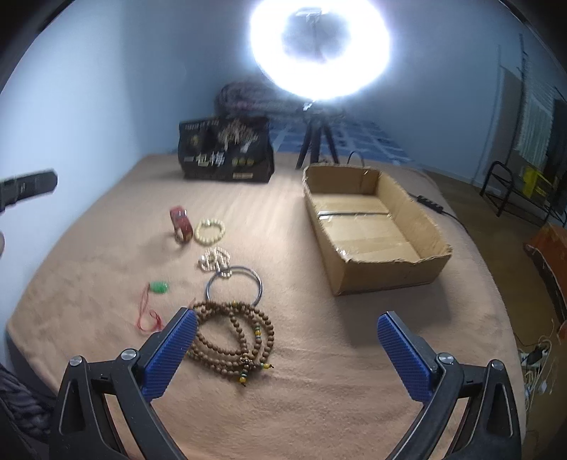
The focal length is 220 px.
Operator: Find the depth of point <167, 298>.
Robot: Somewhere near 24.9 cm.
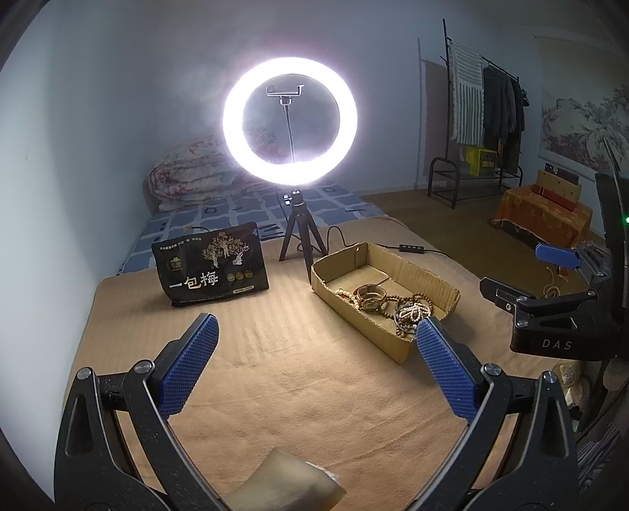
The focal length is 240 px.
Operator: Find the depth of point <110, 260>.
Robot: Somewhere near 59.3 cm.
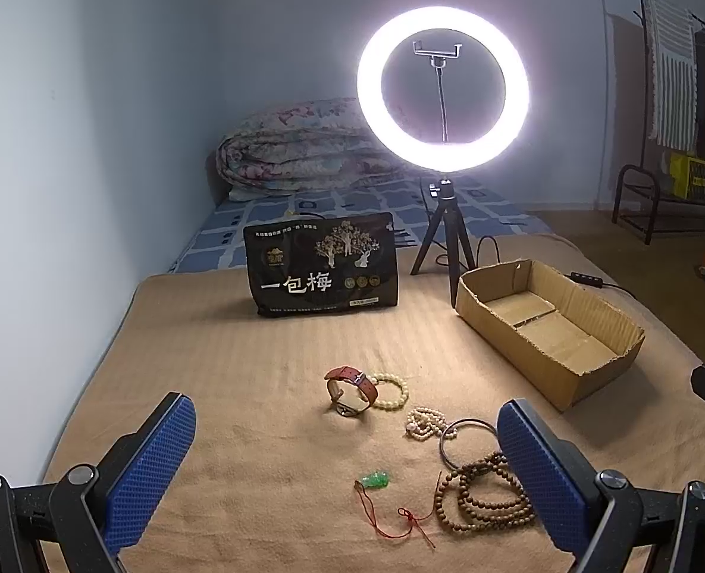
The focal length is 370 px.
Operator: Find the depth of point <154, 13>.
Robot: Somewhere near 67.2 cm.
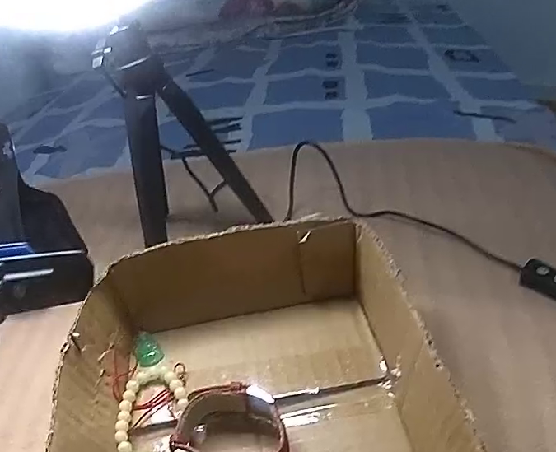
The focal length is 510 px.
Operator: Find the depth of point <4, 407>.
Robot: Somewhere near 30.0 cm.
